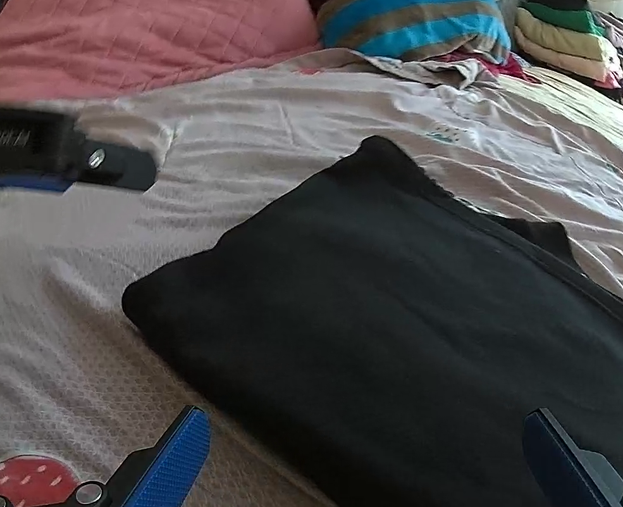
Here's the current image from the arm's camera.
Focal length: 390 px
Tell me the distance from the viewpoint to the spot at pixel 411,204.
Approximately 0.25 m
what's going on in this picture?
a robot gripper is over a bed with a black piece of fabric lying on it, with a pink quilted item, a striped pillow and a pile of fabrics behind.
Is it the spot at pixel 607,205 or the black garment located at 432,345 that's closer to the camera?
The black garment located at 432,345
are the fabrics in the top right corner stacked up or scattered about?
they're folded and stacked in a pile.
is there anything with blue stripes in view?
yes, there is
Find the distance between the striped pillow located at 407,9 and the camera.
Approximately 0.65 m
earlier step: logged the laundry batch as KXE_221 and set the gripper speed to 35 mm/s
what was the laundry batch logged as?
KXE_221
